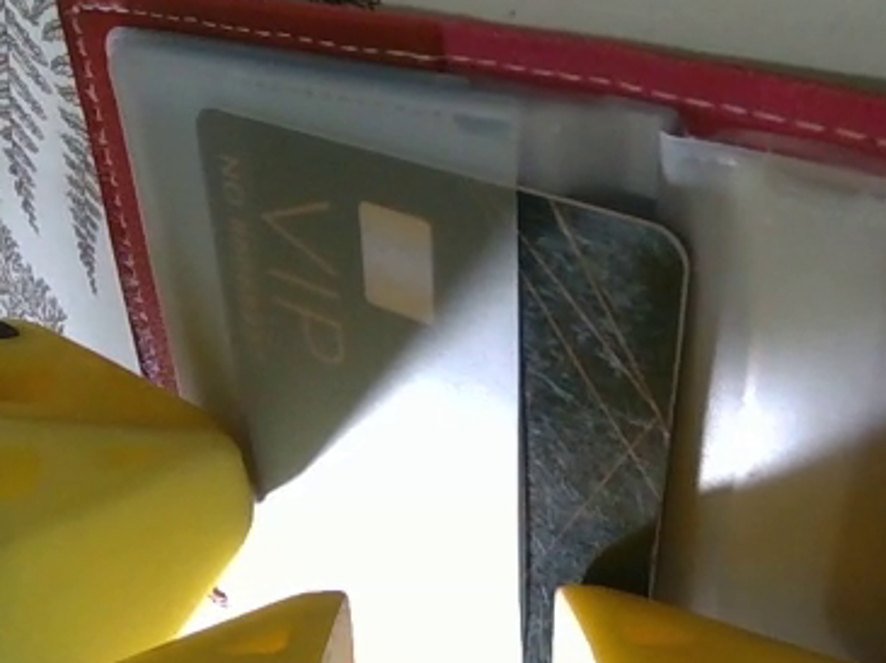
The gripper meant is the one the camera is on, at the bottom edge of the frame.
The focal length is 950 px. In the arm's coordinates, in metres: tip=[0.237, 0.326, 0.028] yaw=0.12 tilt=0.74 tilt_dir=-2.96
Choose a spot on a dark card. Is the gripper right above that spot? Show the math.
Dark card: at (603, 369)
Going straight down, the gripper lands at: (515, 579)
Offset right in the picture ~ 0.009 m
Offset up in the picture ~ 0.029 m
Picture right, in the arm's axes = (cos(yaw), sin(yaw)) = (cos(0.12), sin(0.12)) = (0.993, 0.120)
Picture up, in the arm's axes = (-sin(yaw), cos(yaw)) = (-0.120, 0.993)
Move = offset right * picture right + offset up * picture up = 0.009 * (0.993, 0.120) + 0.029 * (-0.120, 0.993) = (0.005, 0.030) m
New position = tip + move = (0.237, 0.326) + (0.005, 0.030) = (0.242, 0.356) m
Length of the move = sqrt(0.005**2 + 0.030**2) = 0.030 m
Lined up (within 0.02 m)? 0.030 >= 0.02, so no
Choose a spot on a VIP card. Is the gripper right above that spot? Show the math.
VIP card: at (342, 274)
Going straight down, the gripper lands at: (515, 579)
Offset right in the picture ~ -0.022 m
Offset up in the picture ~ 0.030 m
Picture right, in the arm's axes = (cos(yaw), sin(yaw)) = (cos(0.12), sin(0.12)) = (0.993, 0.120)
Picture up, in the arm's axes = (-sin(yaw), cos(yaw)) = (-0.120, 0.993)
Move = offset right * picture right + offset up * picture up = -0.022 * (0.993, 0.120) + 0.030 * (-0.120, 0.993) = (-0.025, 0.027) m
New position = tip + move = (0.237, 0.326) + (-0.025, 0.027) = (0.212, 0.353) m
Length of the move = sqrt((-0.025)**2 + 0.027**2) = 0.037 m
Lined up (within 0.02 m)? 0.037 >= 0.02, so no
